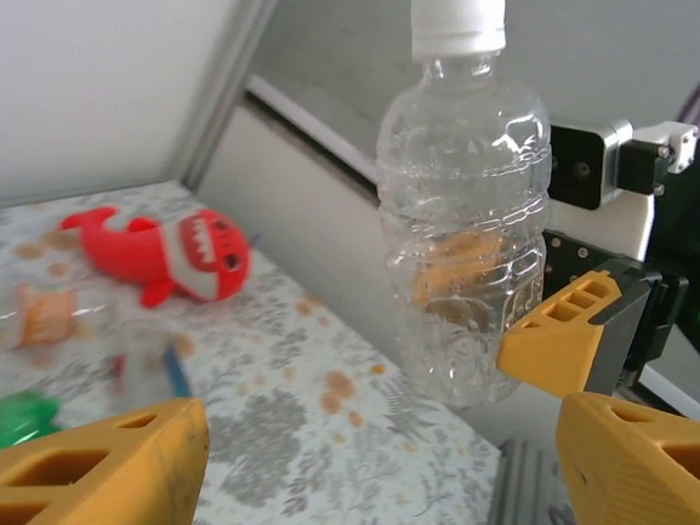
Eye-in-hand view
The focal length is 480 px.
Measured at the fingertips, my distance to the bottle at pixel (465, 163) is 0.09 metres.
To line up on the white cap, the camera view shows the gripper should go up.
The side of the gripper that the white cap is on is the right.
